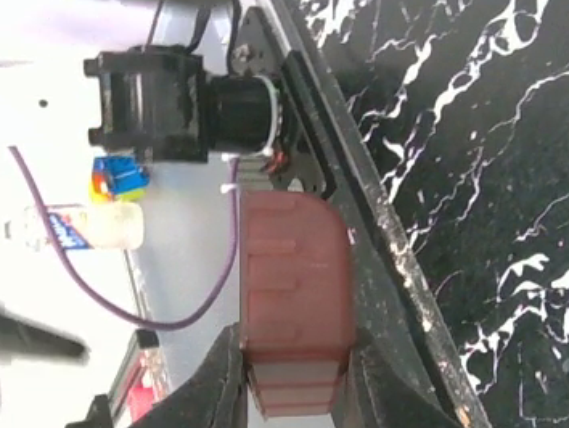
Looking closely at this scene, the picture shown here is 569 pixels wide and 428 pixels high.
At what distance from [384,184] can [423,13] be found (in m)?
0.11

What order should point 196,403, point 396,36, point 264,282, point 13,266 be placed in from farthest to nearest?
point 13,266
point 396,36
point 264,282
point 196,403

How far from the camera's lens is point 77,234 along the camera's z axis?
2.820 ft

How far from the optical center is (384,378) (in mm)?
105

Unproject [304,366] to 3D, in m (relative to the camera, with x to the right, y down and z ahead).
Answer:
(0.004, 0.031, 0.125)

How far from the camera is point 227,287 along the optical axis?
0.65m

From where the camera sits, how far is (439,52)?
0.36 metres

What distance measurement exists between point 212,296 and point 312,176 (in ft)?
0.78

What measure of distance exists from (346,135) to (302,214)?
1.061 feet

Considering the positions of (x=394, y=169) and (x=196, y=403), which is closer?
(x=196, y=403)

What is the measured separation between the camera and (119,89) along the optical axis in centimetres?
44.2

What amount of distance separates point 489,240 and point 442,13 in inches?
5.15

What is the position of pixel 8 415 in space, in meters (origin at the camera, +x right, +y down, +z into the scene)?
(-0.916, 0.671, 2.079)

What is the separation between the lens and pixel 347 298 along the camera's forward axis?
0.13 meters

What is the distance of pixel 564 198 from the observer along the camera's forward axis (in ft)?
0.95

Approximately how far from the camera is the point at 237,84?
501mm

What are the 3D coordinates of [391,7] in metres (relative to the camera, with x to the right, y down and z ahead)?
(0.067, -0.128, 0.398)

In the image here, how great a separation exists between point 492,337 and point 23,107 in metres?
0.33

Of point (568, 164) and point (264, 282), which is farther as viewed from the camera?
point (568, 164)

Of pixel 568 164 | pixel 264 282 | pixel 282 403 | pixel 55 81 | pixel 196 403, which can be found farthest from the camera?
pixel 55 81

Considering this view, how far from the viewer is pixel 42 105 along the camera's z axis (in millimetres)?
429

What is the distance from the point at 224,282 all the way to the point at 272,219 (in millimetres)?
524

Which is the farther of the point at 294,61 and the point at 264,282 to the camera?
the point at 294,61
